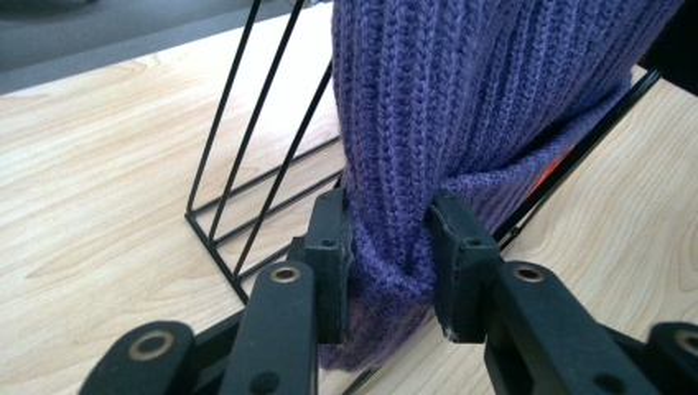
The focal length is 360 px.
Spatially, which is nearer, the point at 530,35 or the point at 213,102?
the point at 530,35

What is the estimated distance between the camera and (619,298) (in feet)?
0.827

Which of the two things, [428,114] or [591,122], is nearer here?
[428,114]

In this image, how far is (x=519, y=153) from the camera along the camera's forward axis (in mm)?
100

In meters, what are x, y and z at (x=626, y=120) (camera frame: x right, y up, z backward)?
(0.301, 0.082, -0.382)

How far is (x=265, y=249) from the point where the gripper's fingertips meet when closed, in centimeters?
14.8

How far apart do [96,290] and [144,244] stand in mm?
37

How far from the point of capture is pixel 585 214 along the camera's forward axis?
295 mm

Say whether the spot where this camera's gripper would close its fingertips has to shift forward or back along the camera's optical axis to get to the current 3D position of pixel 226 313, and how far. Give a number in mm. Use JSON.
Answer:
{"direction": "forward", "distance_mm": 101}

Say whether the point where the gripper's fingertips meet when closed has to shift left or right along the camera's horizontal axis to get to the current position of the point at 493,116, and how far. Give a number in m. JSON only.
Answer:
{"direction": "right", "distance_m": 0.026}

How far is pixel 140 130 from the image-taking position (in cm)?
29.0

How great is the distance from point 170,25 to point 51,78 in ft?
1.463

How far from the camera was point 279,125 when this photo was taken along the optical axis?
313 millimetres

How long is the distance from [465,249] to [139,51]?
147.8cm

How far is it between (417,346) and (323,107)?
22.0cm

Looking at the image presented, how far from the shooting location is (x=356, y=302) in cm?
9.6

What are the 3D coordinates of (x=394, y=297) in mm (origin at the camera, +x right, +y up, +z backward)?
(11, -25, -88)

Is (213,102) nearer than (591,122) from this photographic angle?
No

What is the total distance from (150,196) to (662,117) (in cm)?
52.0

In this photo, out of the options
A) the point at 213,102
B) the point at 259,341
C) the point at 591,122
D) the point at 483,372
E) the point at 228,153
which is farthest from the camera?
the point at 213,102

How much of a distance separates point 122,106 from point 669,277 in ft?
1.505

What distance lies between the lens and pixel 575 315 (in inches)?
2.18

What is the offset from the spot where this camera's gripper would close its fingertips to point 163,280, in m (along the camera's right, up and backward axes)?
(-0.125, -0.046, -0.108)

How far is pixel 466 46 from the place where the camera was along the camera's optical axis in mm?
73

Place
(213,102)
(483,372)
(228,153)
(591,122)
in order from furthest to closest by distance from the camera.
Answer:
(213,102) → (228,153) → (483,372) → (591,122)

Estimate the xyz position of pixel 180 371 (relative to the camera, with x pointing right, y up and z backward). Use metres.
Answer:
(-0.025, -0.026, -0.053)

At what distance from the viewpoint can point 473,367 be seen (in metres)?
0.212
